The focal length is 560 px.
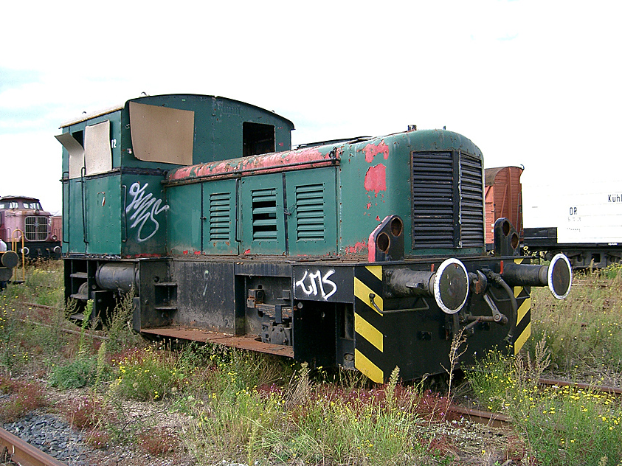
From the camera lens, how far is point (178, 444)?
4.05 meters

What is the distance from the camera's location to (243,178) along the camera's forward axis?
21.5 ft

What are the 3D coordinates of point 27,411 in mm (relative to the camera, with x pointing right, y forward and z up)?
(-2543, 5002, -1606)

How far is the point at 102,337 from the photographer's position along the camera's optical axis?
7.45 meters

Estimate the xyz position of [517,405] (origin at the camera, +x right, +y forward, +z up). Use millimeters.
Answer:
(1595, 4300, -1336)

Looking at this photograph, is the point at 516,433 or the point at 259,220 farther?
the point at 259,220

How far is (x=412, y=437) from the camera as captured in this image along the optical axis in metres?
3.61

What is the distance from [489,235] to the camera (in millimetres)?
17949

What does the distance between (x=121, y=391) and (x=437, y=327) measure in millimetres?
3081

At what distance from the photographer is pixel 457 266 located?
14.9ft

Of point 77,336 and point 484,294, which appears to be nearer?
point 484,294

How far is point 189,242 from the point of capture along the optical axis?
289 inches

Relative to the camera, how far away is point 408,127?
17.9 ft

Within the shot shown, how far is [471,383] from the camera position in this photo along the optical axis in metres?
5.42

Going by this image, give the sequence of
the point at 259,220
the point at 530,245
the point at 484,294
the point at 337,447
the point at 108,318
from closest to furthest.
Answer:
the point at 337,447 < the point at 484,294 < the point at 259,220 < the point at 108,318 < the point at 530,245

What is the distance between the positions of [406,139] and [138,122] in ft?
12.9

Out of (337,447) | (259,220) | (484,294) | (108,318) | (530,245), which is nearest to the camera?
(337,447)

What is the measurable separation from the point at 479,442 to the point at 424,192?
2305 mm

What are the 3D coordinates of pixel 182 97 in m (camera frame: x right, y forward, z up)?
(-1.75, 7.58, 1.84)

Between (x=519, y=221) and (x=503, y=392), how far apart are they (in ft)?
51.4

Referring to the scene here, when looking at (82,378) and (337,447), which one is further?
(82,378)

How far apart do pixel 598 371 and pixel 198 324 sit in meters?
4.57

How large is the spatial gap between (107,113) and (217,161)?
1.60 meters
